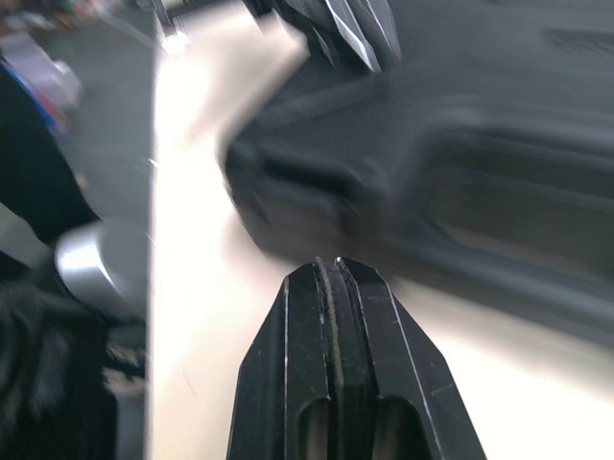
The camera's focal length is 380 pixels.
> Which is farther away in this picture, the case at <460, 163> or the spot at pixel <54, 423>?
The spot at pixel <54, 423>
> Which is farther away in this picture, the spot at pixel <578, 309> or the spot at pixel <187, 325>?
The spot at pixel <187, 325>
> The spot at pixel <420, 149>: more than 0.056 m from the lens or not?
Yes
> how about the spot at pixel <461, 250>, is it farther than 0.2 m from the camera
No
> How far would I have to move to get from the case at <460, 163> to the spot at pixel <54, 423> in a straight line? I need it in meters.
0.291 m
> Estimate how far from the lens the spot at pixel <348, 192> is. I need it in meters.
0.108 m
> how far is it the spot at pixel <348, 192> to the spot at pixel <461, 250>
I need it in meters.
0.041 m
